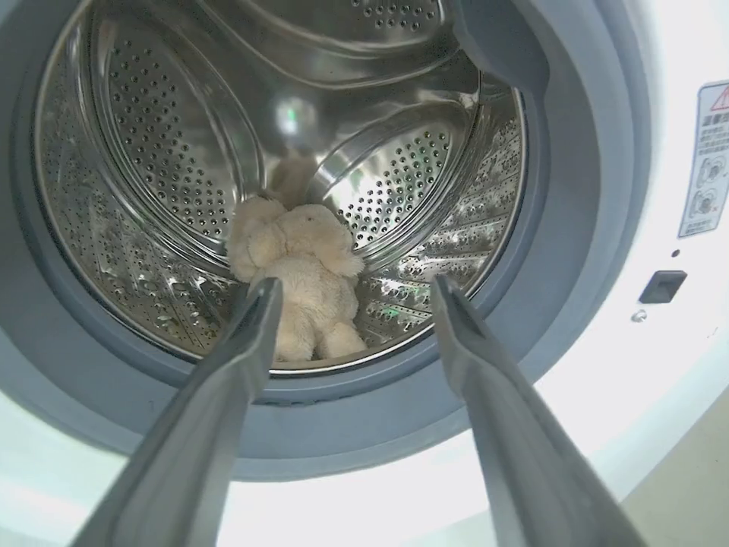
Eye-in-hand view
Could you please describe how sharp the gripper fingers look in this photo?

Slightly blurry

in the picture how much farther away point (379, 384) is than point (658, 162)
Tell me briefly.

13.0 centimeters behind.

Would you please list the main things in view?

Washing machine drum, plush toy, gripper fingers, warning label

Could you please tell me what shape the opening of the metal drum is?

The opening of the drum is round.

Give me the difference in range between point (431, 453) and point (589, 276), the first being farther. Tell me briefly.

Point (431, 453) is 8.2 centimeters farther back.

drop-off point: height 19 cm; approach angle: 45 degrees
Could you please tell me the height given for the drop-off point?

19 cm

